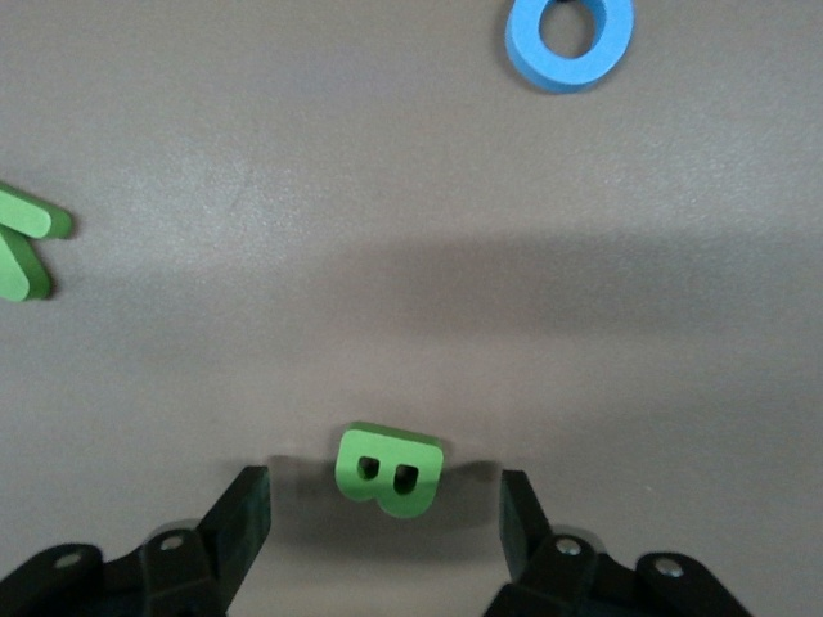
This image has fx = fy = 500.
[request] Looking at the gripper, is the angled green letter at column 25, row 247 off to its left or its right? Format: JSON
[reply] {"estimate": "left"}
